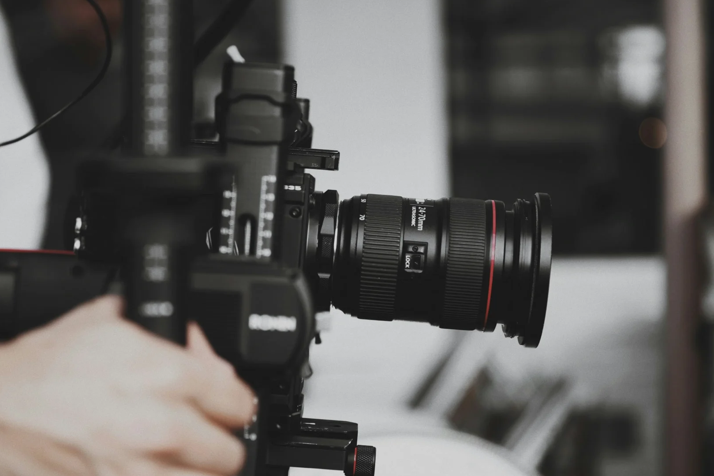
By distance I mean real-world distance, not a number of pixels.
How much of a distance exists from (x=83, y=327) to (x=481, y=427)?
1792 millimetres

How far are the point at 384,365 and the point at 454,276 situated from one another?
5.24ft

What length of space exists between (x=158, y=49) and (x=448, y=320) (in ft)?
1.23

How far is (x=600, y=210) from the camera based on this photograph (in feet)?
7.38

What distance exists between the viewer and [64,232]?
48 cm

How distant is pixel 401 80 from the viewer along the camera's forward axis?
2.10 metres

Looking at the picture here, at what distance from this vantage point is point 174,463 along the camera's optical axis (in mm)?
283

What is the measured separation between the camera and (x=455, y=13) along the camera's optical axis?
7.39ft

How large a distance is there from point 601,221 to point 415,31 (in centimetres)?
91

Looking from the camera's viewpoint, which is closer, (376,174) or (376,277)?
(376,277)

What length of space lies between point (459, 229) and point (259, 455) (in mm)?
273

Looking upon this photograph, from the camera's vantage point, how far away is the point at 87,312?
0.97ft

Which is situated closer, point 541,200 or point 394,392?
point 541,200

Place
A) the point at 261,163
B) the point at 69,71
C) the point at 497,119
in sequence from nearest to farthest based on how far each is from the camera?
1. the point at 261,163
2. the point at 69,71
3. the point at 497,119

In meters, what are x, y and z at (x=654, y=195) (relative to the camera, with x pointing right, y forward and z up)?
(1.05, 2.28, 0.15)

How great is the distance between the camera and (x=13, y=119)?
1039 millimetres

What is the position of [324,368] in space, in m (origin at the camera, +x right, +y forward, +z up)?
(-0.11, 2.10, -0.43)

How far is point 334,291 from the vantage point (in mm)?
569

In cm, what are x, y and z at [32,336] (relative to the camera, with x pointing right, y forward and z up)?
(-15, 30, -5)

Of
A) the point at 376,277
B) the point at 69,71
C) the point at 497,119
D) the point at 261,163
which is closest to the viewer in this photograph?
the point at 261,163

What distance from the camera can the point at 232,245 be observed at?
0.39 meters

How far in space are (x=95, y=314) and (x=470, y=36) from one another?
2166 millimetres

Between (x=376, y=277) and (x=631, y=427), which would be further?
(x=631, y=427)
